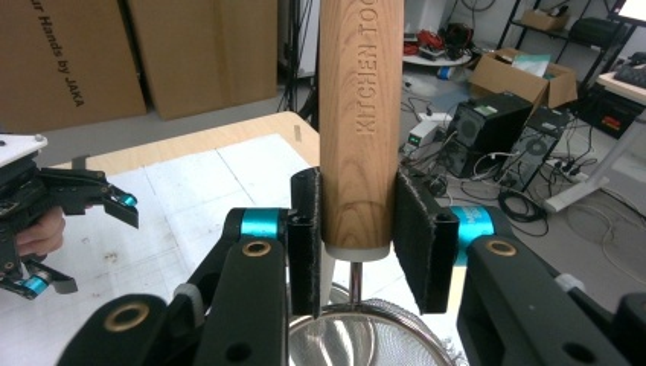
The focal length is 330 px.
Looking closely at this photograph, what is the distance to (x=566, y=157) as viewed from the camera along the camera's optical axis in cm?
185.6

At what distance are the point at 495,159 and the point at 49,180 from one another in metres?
1.767

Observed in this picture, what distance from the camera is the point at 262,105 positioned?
2.134 metres

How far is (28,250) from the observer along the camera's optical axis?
12.60 inches

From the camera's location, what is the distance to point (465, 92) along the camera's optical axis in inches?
103.88

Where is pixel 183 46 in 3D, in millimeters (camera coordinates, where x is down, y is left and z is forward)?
(-706, 721, 1711)

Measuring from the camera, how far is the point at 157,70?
5.611 feet

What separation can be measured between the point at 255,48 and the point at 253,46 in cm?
1.2

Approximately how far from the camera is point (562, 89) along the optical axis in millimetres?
2284

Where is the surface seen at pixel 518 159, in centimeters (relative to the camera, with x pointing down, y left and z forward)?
(-11.1, -94.2, 158.2)

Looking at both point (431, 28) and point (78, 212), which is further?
point (431, 28)

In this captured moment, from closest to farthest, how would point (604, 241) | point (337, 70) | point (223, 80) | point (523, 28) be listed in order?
point (337, 70), point (604, 241), point (223, 80), point (523, 28)

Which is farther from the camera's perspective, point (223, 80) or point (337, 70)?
point (223, 80)

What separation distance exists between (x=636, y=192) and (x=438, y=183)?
3.682 ft

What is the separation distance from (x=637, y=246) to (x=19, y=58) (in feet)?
9.392

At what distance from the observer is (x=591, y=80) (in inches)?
95.91

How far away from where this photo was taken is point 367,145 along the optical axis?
92 millimetres

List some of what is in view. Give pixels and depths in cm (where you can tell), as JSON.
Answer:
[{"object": "wooden handle", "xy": [361, 124], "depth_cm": 9.1}, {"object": "mesh strainer bowl", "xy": [366, 340]}]
